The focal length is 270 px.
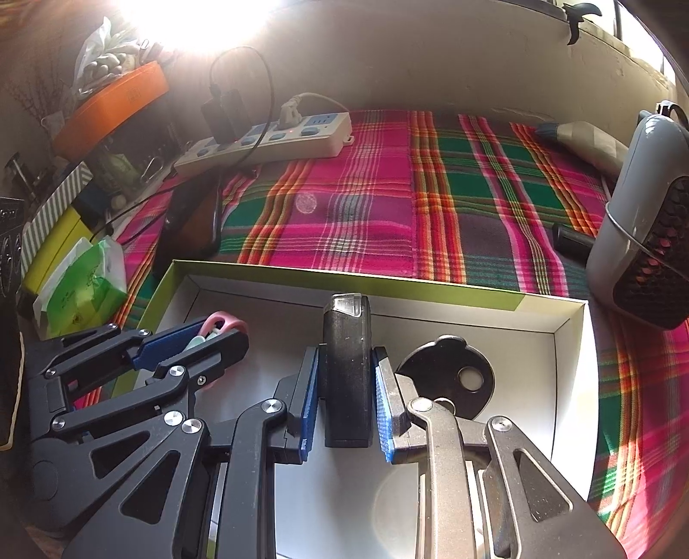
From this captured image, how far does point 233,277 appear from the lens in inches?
5.84

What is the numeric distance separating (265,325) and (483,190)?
19.9cm

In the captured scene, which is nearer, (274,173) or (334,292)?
(334,292)

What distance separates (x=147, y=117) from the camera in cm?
30.2

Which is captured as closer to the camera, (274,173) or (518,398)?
(518,398)

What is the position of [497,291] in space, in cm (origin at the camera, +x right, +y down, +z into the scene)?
(6.6, 0.1, 9.9)

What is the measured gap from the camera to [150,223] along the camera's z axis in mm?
263

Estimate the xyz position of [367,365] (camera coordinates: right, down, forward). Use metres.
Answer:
(0.010, 0.031, 0.102)

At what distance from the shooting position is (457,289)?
0.106m

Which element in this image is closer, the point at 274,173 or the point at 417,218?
the point at 417,218

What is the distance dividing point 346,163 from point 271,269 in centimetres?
16.4

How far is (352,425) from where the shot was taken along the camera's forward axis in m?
0.092

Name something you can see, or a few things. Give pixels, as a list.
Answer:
- pale green slider [195,342]
- green tissue pack [86,288]
- clear cap [346,305]
- small black cylinder [572,241]

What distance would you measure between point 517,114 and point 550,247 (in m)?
0.284

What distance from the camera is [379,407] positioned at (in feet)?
0.288

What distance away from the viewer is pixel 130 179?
326 mm

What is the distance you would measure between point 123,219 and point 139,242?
0.136 metres

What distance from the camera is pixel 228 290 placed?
0.166 metres
